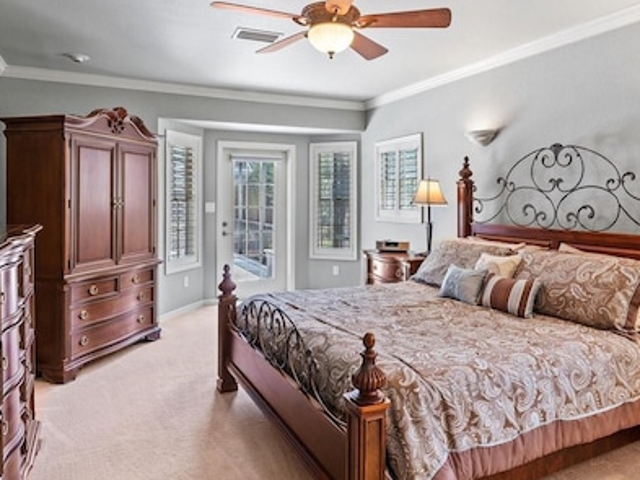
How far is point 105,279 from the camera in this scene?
4.52 meters

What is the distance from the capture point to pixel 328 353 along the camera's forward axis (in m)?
2.47

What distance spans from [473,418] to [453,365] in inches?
8.8

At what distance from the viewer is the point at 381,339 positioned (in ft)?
8.61

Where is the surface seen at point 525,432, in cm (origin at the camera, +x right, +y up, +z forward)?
(90, -83, 223)

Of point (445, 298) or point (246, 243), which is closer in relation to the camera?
point (445, 298)

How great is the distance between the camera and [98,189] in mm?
4372

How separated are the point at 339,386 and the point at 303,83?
155 inches

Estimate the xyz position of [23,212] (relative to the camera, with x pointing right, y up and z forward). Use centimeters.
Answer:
(-234, 23, 416)

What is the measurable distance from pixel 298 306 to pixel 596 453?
6.01ft

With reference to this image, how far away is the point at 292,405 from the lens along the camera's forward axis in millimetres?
2695

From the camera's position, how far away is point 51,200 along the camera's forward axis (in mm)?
4097

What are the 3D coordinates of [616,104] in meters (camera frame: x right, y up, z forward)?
(2.10, 0.96, 3.42)

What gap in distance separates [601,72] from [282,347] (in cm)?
294

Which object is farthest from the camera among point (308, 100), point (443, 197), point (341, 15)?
point (308, 100)

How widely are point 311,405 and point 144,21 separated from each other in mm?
2870

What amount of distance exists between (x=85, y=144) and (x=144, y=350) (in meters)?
1.95

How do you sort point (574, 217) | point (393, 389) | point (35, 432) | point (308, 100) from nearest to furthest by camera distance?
point (393, 389), point (35, 432), point (574, 217), point (308, 100)

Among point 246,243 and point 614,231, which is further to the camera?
point 246,243

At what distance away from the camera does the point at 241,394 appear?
383 cm

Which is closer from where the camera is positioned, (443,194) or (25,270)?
(25,270)

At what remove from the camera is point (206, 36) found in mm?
3864

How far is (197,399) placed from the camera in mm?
3743
